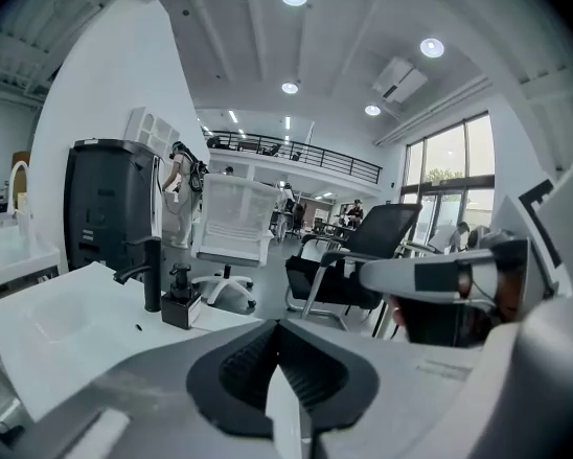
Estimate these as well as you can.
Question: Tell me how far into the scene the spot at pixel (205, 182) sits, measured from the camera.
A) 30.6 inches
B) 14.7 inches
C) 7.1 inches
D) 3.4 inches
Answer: A)

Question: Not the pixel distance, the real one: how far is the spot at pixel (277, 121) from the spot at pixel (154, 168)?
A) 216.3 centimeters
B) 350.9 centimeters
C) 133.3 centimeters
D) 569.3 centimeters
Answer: D)

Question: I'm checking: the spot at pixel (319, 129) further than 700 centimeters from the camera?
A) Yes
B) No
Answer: B)

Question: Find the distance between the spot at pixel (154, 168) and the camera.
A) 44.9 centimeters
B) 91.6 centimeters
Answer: B)

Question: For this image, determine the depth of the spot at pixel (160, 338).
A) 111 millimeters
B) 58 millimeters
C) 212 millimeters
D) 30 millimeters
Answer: C)

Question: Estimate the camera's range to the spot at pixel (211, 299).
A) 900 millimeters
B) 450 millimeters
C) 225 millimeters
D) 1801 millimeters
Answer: A)

